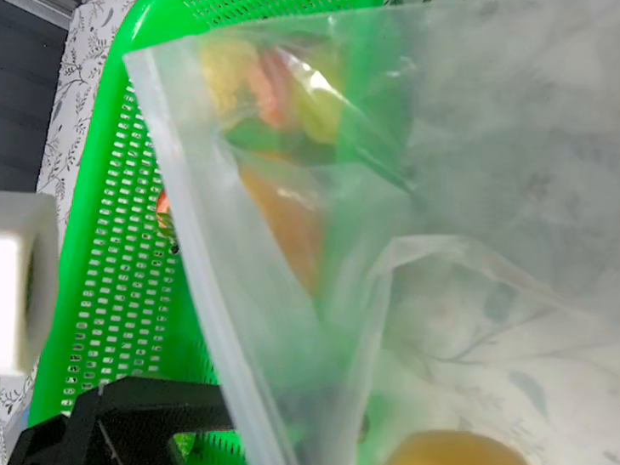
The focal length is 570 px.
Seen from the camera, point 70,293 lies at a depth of 43.0 cm.
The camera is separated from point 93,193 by 43.6 cm.
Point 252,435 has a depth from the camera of 8.7 cm.
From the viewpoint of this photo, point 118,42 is 43.9 cm away.
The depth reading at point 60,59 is 80.5 cm.
